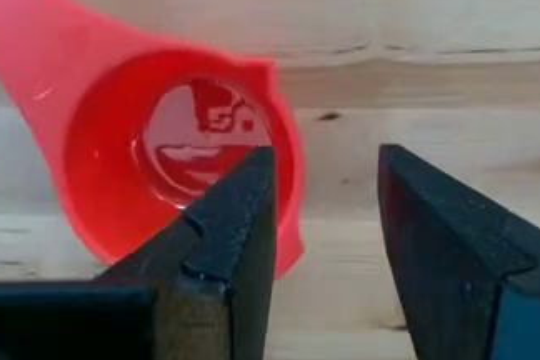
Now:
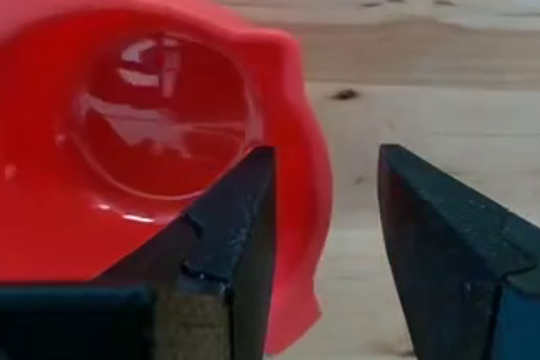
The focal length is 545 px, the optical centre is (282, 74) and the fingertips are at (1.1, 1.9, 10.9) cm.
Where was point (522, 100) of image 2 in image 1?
[461, 115]
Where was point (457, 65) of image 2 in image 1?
[409, 91]
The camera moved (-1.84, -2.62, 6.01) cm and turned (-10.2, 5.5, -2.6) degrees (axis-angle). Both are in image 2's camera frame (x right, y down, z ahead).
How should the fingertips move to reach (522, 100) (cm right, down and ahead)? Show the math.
Match in image 1: (461, 115)
Lens distortion: small
Without the rotation = (461, 115) rotated by (10.2, -5.5, 2.6) degrees = (405, 25)
Shift in x = 405 - 522 = -117 px
Pixels from centre = 405 - 282 = 123 px
Depth = (focal length × move right - pixels from centre × move ahead) / shift = (545 × (-1.84) - 123 × 6.01) / (-117) = (-1002.8 - 739.23) / (-117) = -1742.03 / (-117) = 14.9 cm
Right of the camera = (x - centre x) × depth / focal length = (522 - 282) × 14.9 / 545 = 6.6 cm
Down from the camera = (y - centre y) × depth / focal length = (100 - 74) × 14.9 / 545 = 0.7 cm
Offset = (right, down, depth) - fingertips = (6.6, 0.7, 14.9) - (1.1, 1.9, 10.9) = (5.5, -1.2, 4.0) cm
Is that point where the fingertips would close? no
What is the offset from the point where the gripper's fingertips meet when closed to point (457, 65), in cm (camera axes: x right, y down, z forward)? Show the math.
Match in image 1: (409, 91)
Lens distortion: small
Without the rotation = (409, 91) rotated by (10.2, -5.5, 2.6) degrees = (357, -2)
Shift in x = 357 - 457 = -100 px
Pixels from centre = 357 - 282 = 75 px
Depth = (focal length × move right - pixels from centre × move ahead) / shift = (545 × (-1.84) - 75 × 6.01) / (-100) = (-1002.8 - 450.75) / (-100) = -1453.55 / (-100) = 14.5 cm
Right of the camera = (x - centre x) × depth / focal length = (457 - 282) × 14.5 / 545 = 4.7 cm
Down from the camera = (y - centre y) × depth / focal length = (65 - 74) × 14.5 / 545 = -0.2 cm
Offset = (right, down, depth) - fingertips = (4.7, -0.2, 14.5) - (1.1, 1.9, 10.9) = (3.6, -2.1, 3.6) cm
Is that point where the fingertips would close? no
